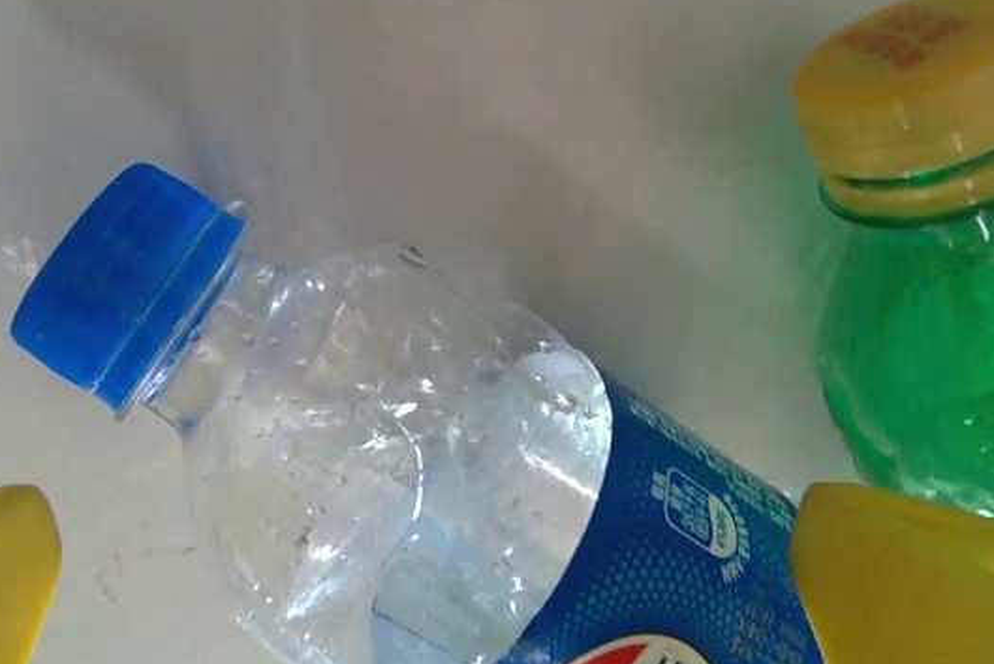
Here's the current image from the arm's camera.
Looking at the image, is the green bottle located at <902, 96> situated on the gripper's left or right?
right

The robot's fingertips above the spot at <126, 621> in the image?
yes

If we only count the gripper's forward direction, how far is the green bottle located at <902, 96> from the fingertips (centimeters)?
2.2 cm

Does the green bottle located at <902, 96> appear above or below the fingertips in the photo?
above

